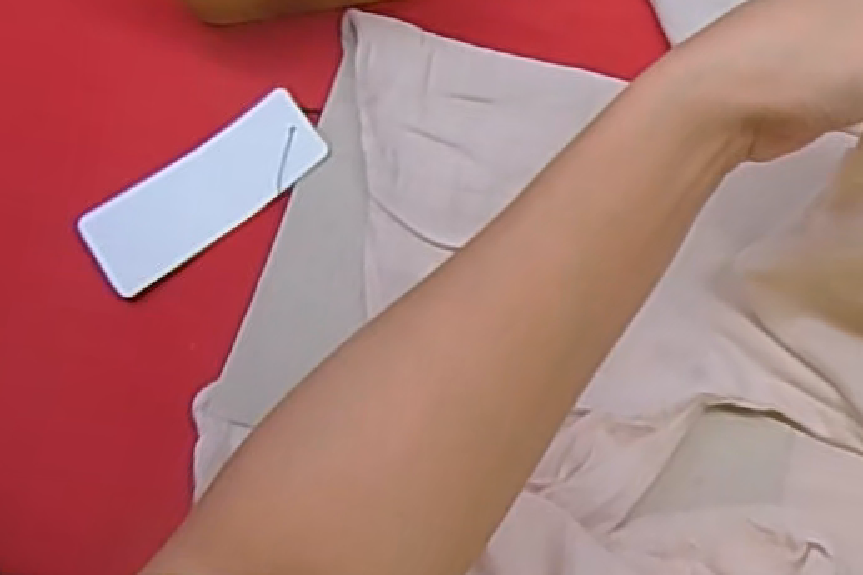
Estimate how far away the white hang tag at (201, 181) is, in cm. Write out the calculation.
Opposite edges: (96, 267), (313, 124)
Real size ≈ 12.9 cm
Size in pixels = √((313 - 96)² + (267 - 124)²) = 260 px
Focal length ≈ 1020 px
Distance from the camera = focal length · real size / size in pixels = 1020 · 12.9 / 260 = 50.6 cm
